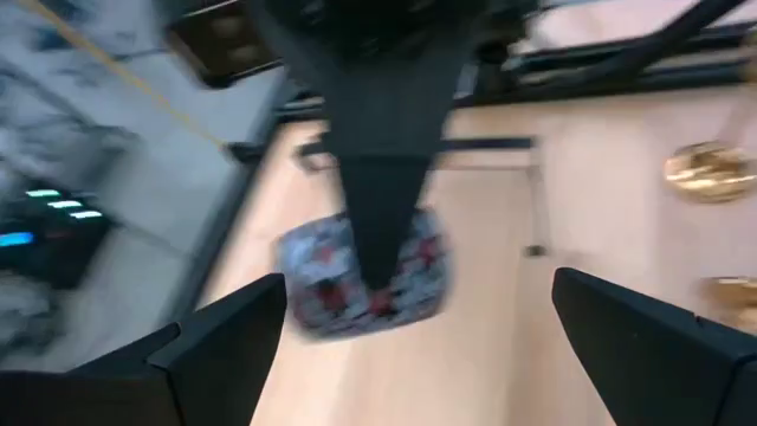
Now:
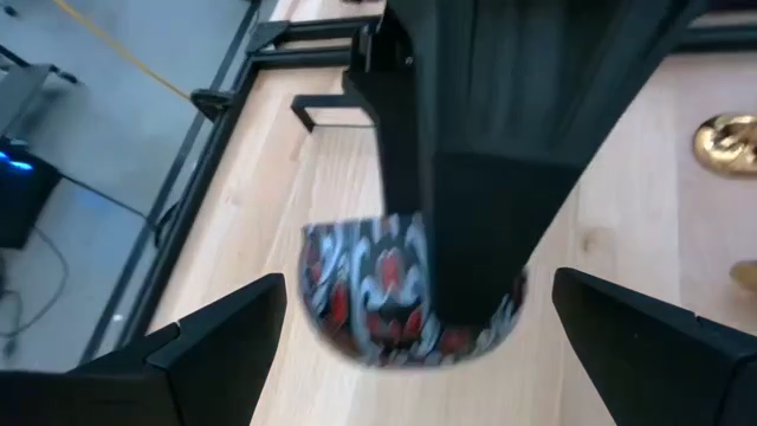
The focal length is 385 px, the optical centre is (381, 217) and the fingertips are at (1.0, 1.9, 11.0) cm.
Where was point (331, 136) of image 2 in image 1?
[328, 176]
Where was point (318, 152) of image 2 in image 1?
[320, 189]
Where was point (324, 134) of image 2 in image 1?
[323, 174]
